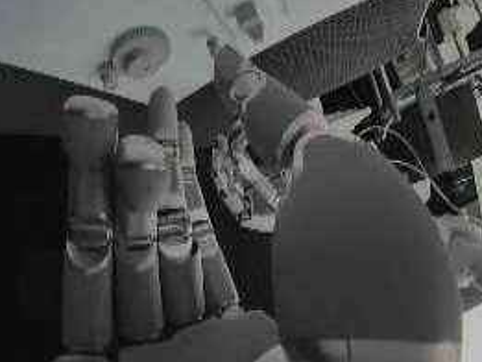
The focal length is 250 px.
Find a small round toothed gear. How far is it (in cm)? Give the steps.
Location: (139, 52)
Opposite edges: (140, 28), (140, 78)
Size in the image = 78 - 28 = 50 px
True size ≈ 4.5 cm
Depth = focal length × true size / size in the image = 250 × 4.5 / 50 = 22.5 cm
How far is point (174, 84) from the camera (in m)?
0.334
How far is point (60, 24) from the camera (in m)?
0.156
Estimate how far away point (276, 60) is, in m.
0.403
